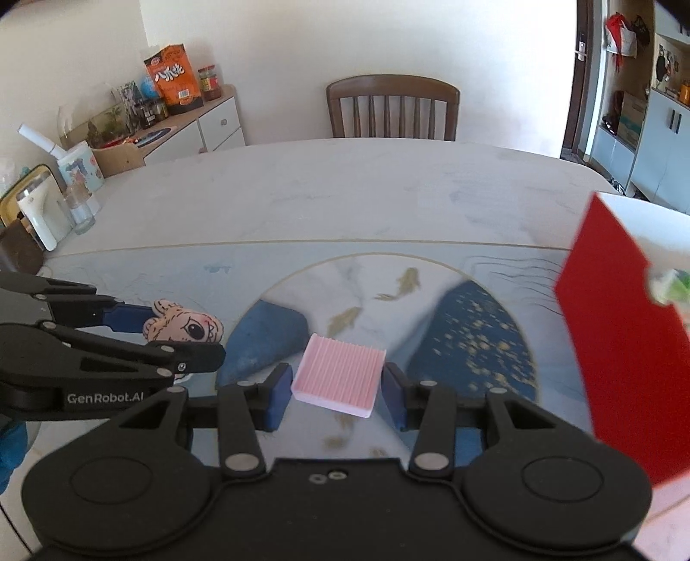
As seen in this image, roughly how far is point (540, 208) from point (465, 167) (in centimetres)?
13.3

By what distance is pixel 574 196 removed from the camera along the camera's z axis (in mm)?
371

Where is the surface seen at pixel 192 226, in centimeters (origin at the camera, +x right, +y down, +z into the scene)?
(-19.6, -9.2, 39.1)

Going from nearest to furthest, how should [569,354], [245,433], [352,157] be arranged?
[245,433] → [569,354] → [352,157]

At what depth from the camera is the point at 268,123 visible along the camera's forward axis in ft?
3.657

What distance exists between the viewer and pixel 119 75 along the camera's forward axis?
73.9 cm

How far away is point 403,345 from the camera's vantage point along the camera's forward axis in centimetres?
24.0

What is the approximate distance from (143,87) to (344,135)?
31.91 inches

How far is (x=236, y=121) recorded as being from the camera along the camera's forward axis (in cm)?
106.7

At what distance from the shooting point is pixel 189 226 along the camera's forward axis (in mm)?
392

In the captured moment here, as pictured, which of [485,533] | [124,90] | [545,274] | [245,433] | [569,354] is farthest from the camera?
[124,90]

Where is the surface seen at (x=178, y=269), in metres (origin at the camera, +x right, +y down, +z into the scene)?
(-0.182, -0.029, 0.331)

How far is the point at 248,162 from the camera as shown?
1.678ft

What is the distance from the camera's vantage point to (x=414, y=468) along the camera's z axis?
0.056 m

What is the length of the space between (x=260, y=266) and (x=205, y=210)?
0.560 ft

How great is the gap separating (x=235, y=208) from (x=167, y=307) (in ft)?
0.869

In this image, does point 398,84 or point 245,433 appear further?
point 398,84

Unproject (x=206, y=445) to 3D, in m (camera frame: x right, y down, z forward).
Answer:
(-0.093, 0.105, 0.194)

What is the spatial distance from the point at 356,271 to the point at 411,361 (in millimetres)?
107

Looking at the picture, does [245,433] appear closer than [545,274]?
Yes

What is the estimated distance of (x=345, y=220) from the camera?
35.8 centimetres

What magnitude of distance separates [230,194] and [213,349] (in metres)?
0.339
